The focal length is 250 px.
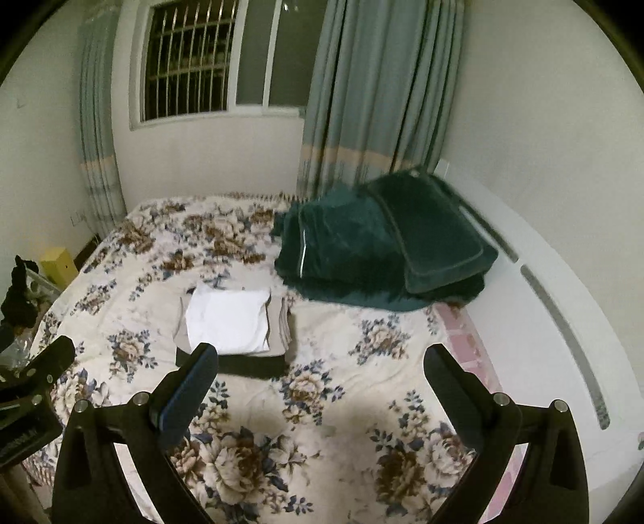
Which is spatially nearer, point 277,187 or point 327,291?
point 327,291

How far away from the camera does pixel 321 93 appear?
1.097 m

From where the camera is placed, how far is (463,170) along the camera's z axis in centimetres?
112.3

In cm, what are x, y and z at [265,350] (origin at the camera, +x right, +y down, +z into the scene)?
(-12.6, 16.9, 52.5)

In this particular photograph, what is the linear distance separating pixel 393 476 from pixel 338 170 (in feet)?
5.129

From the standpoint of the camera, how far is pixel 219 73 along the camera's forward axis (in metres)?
1.138

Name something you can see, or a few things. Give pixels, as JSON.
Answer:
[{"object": "white headboard", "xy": [564, 306]}]

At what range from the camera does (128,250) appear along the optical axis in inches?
35.18

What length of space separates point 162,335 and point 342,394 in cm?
57.5

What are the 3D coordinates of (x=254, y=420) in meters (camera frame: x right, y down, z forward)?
(-0.168, 0.367, 0.532)

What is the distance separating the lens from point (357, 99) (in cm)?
114.5

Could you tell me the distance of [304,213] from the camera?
0.935 meters

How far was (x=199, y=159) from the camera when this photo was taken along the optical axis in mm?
1372

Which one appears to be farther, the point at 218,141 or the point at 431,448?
the point at 218,141

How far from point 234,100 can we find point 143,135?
2.281 ft

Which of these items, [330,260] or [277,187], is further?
[277,187]

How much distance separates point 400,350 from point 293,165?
1259mm

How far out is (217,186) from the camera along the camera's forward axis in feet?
4.940
